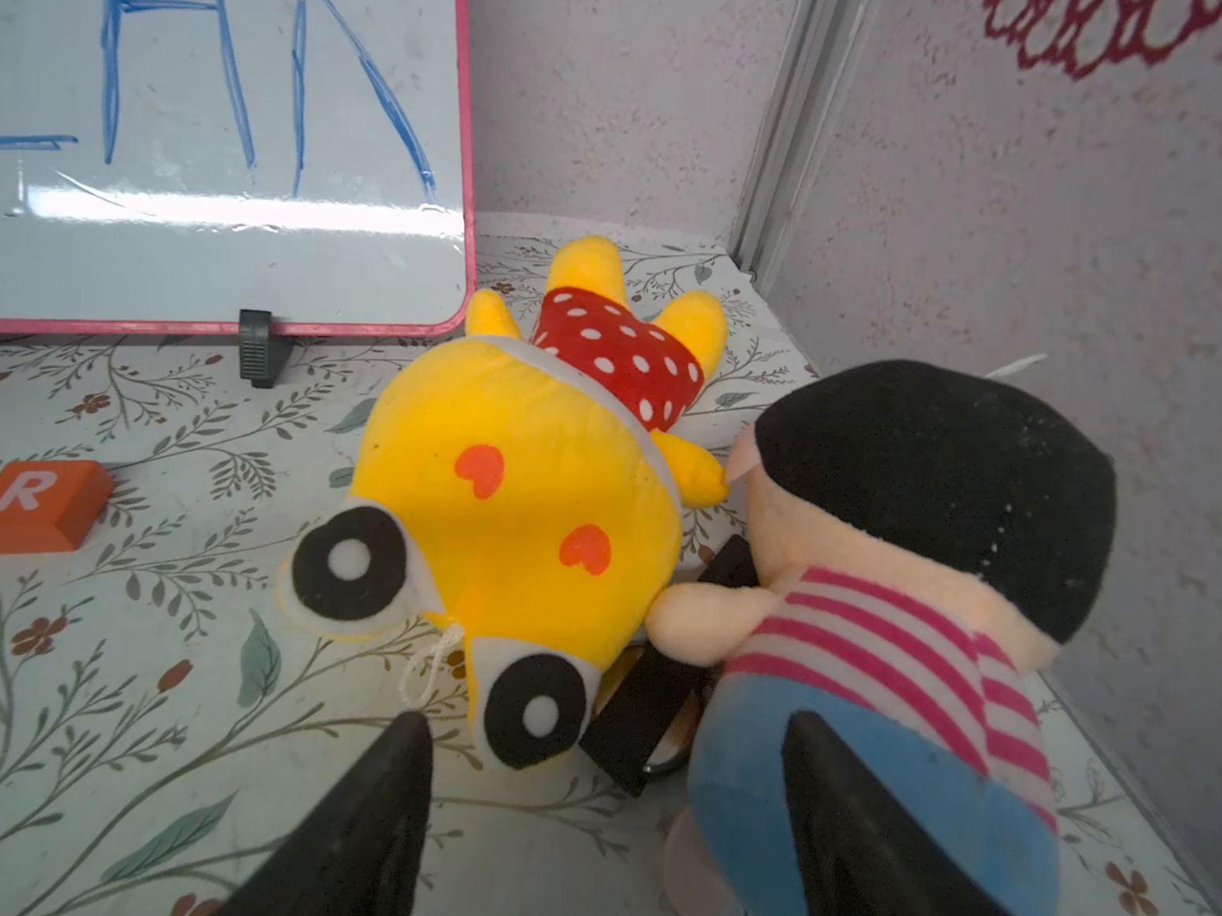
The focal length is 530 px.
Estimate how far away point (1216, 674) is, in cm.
21.7
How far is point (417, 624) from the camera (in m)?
0.195
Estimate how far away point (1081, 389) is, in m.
0.263
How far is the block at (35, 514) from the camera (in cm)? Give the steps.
True span ≈ 3.2 cm
Edges: (34, 462), (36, 552)
Apparent span = √((36 - 34)² + (552 - 462)²) = 90 px
Distance = focal length × true span / apparent span = 530 × 3.2 / 90 = 18.8 cm
